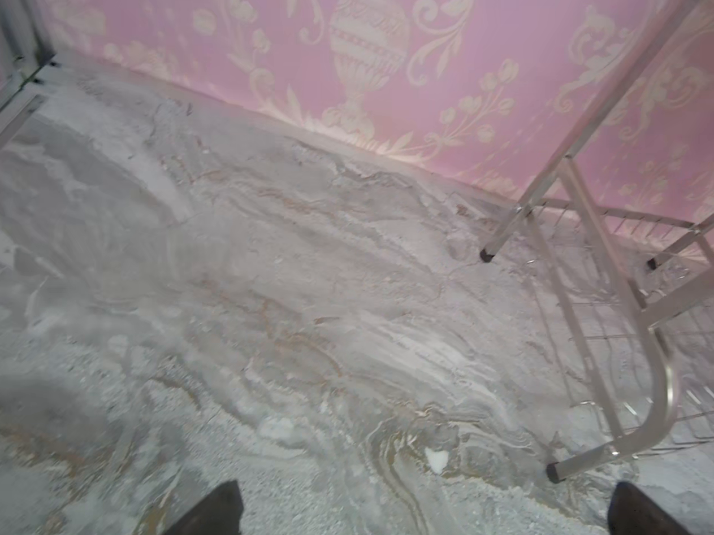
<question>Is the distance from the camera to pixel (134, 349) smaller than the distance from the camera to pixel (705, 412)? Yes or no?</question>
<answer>yes</answer>
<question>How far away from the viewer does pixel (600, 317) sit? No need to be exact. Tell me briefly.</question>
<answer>Roughly 17 in from the viewpoint.</answer>
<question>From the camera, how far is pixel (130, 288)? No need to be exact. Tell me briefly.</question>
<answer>Around 13 in.</answer>
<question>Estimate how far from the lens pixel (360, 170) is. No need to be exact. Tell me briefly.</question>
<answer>Approximately 18 in.</answer>
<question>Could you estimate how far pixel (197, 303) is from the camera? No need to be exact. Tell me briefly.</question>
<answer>Pixel (197, 303) sits about 13 in away.</answer>
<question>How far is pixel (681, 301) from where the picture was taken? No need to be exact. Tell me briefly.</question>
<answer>It's roughly 8 in from the lens.</answer>
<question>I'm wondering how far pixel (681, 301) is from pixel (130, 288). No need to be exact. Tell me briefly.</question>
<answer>Straight line: 15 in.</answer>
